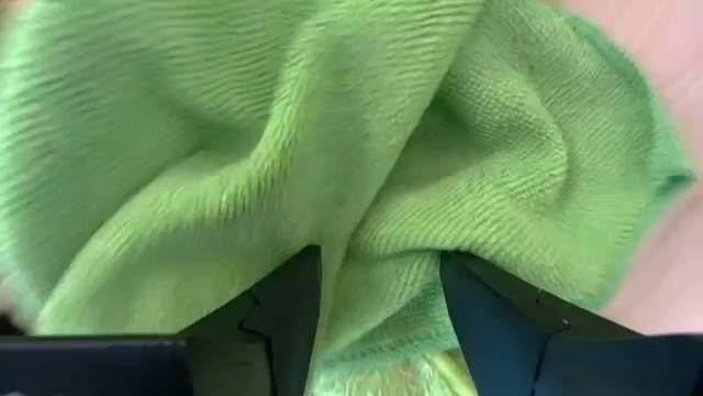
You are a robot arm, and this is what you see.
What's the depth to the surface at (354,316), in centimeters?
10.7 cm
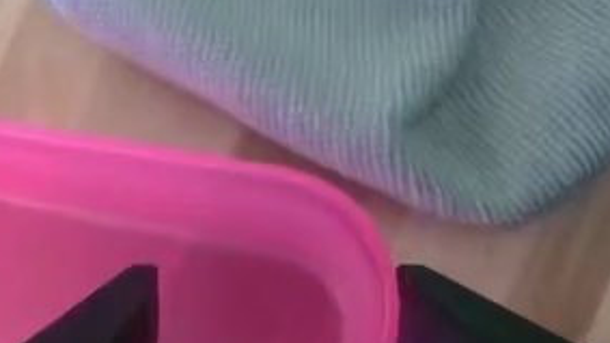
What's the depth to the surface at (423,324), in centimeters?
9.6 cm
